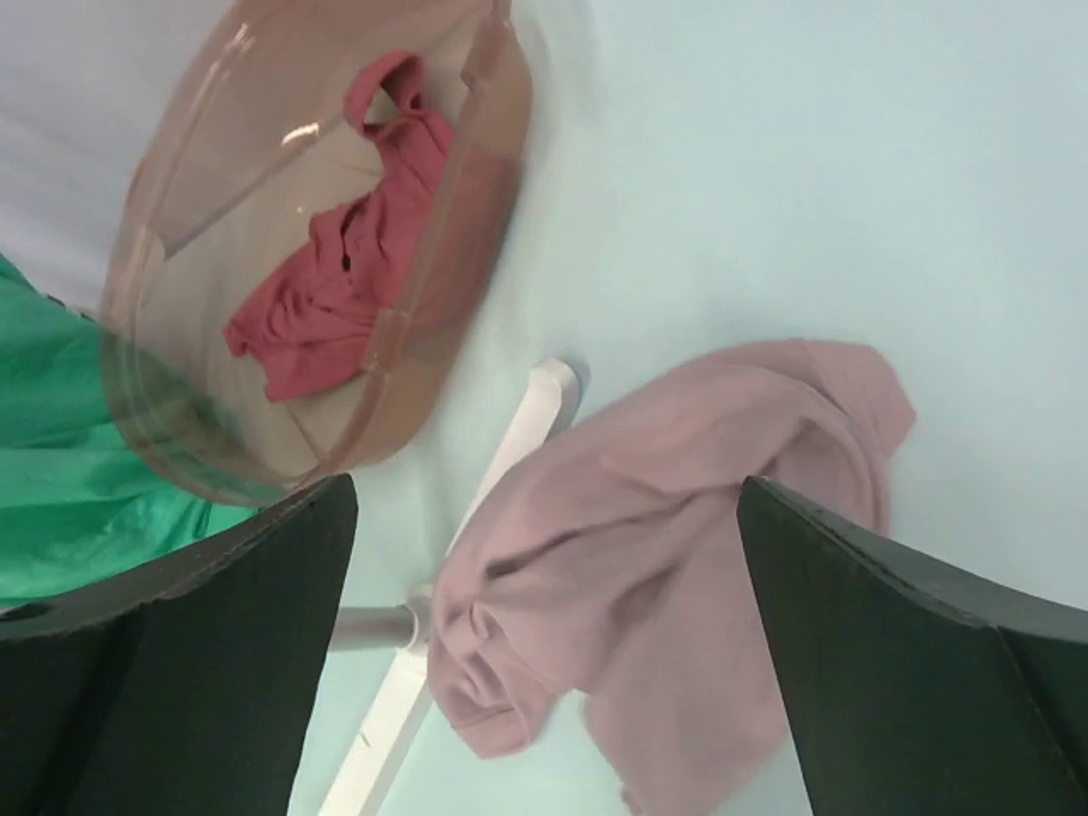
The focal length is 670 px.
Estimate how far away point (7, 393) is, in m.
0.468
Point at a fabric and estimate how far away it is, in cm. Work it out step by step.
Location: (308, 318)
Endpoints: (269, 397), (423, 99)
Apparent span = sqrt((423 - 269)**2 + (397 - 99)**2) = 335 px
Physical span ~ 26.9 cm
Distance = focal length * physical span / apparent span = 670 * 26.9 / 335 = 53.8 cm
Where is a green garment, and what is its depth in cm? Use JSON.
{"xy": [89, 514], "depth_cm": 46.3}
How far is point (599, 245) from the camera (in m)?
0.445
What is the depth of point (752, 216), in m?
0.393
